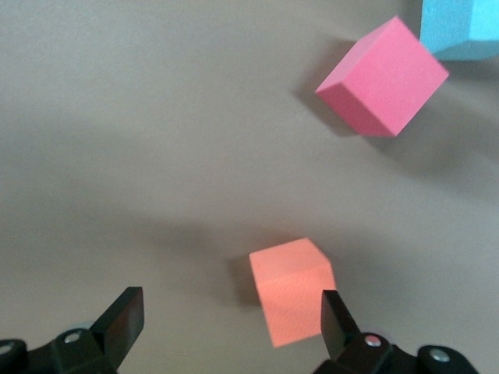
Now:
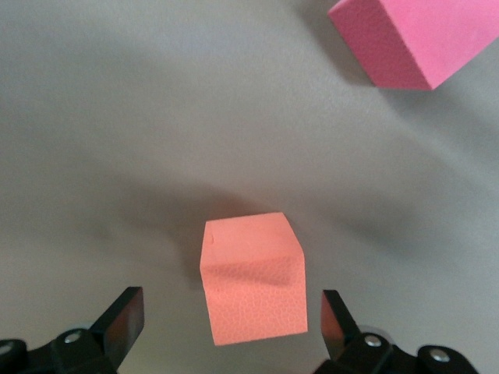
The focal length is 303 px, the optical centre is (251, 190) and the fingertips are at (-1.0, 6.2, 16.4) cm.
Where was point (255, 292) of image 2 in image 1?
[298, 299]
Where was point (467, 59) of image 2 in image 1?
[413, 114]
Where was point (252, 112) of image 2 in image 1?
[272, 166]
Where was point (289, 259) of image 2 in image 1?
[319, 270]
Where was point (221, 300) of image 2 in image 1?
[274, 308]
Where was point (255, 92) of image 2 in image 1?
[272, 152]
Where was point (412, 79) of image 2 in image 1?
[380, 130]
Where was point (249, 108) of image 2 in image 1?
[270, 164]
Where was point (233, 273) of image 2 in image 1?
[280, 285]
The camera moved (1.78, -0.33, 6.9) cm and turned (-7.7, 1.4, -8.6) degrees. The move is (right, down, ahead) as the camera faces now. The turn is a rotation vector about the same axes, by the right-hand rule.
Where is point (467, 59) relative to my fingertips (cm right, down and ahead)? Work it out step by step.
In image 1: (413, 114)
Lens distortion: small
Corrected for the turn = (413, 114) rotated by (7.7, -1.4, 8.6) degrees = (422, 96)
Disparity in x = 422 − 467 = -45 px
Pixels from centre = 422 − 251 = 171 px
Depth = (focal length × move right − pixels from centre × move ahead) ÷ disparity = (303 × 1.78 − 171 × 6.9) ÷ (-45) = (539.34 − 1179.9) ÷ (-45) = -640.56 ÷ (-45) = 14.2 cm
Right of the camera = (x − centre x) × depth ÷ focal length = (467 − 251) × 14.2 ÷ 303 = 10.1 cm
Down from the camera = (y − centre y) × depth ÷ focal length = (59 − 190) × 14.2 ÷ 303 = -6.1 cm
Offset = (right, down, depth) − fingertips = (10.1, -6.1, 14.2) − (-1.0, 6.2, 16.4) = (11.1, -12.3, -2.2) cm
Would closing now pinch that exact spot? no
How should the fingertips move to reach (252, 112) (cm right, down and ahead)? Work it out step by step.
In image 1: (272, 166)
Lens distortion: small
Corrected for the turn = (272, 166) rotated by (7.7, -1.4, 8.6) degrees = (271, 128)
Disparity in x = 271 − 252 = 19 px
Pixels from centre = 271 − 251 = 20 px
Depth = (focal length × move right − pixels from centre × move ahead) ÷ disparity = (303 × 1.78 − 20 × 6.9) ÷ 19 = (539.34 − 138) ÷ 19 = 401.34 ÷ 19 = 21.1 cm
Right of the camera = (x − centre x) × depth ÷ focal length = (252 − 251) × 21.1 ÷ 303 = 0.1 cm
Down from the camera = (y − centre y) × depth ÷ focal length = (112 − 190) × 21.1 ÷ 303 = -5.4 cm
Offset = (right, down, depth) − fingertips = (0.1, -5.4, 21.1) − (-1.0, 6.2, 16.4) = (1.1, -11.6, 4.7) cm
Would closing now pinch that exact spot? no
